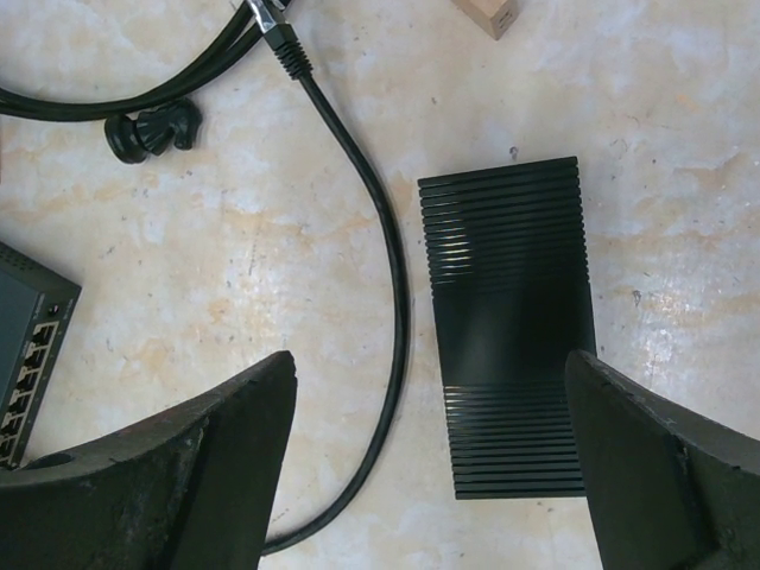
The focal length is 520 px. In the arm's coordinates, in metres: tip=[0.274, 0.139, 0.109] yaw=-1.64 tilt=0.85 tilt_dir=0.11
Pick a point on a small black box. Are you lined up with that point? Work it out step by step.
Small black box: pixel (8, 299)
Spot straight below the gripper: (467, 331)
Error right in the image ≈ -0.239 m
Error up in the image ≈ 0.009 m
Image right, in the arm's axes = (cos(yaw), sin(yaw)) = (cos(-1.64), sin(-1.64)) = (-0.069, -0.998)
Image up, in the arm's axes = (-sin(yaw), cos(yaw)) = (0.998, -0.069)
Move = error right * image right + error up * image up = -0.239 * (-0.069, -0.998) + 0.009 * (0.998, -0.069) = (0.025, 0.238) m
Goal = tip + move = (0.274, 0.139) + (0.025, 0.238) = (0.299, 0.377) m
Distance to move = sqrt(0.025^2 + 0.238^2) = 0.239 m
Lined up (within 0.02 m)? 0.239 >= 0.02, so no
